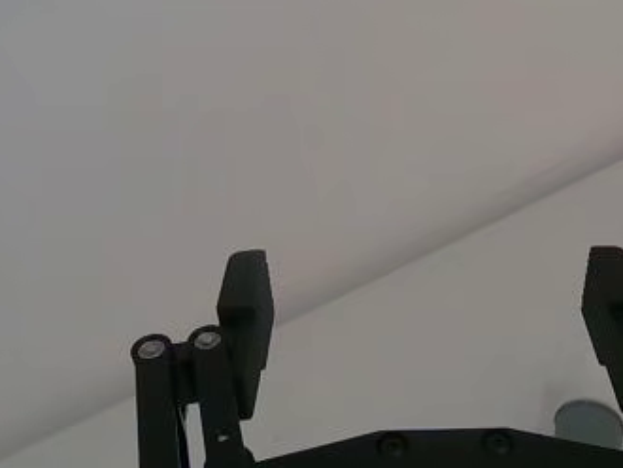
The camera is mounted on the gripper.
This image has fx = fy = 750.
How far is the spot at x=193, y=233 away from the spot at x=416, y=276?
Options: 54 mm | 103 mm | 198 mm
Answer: 103 mm
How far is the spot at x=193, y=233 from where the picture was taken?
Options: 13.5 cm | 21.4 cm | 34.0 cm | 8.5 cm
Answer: 34.0 cm
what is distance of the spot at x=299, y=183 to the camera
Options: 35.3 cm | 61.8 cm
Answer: 35.3 cm
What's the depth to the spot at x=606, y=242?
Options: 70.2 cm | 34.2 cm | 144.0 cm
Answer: 34.2 cm
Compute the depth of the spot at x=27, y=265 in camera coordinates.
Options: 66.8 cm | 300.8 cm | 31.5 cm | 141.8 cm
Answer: 31.5 cm
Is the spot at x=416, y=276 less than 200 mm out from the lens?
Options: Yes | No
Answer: No
